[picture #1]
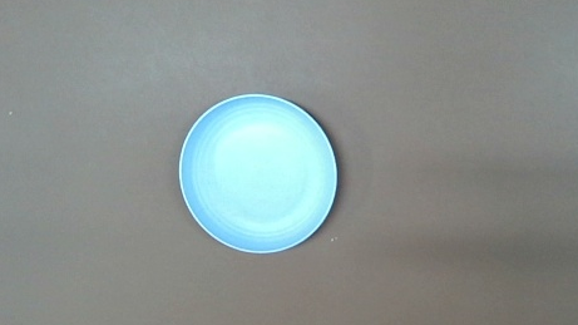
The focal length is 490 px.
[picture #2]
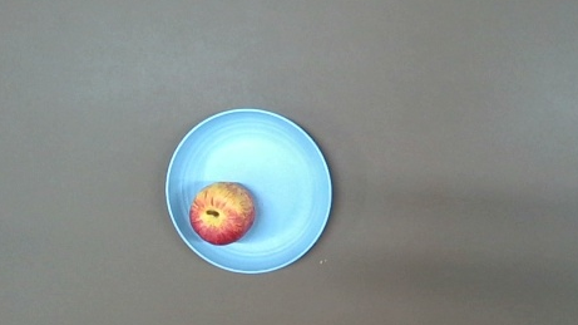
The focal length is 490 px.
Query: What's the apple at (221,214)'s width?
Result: 3 in
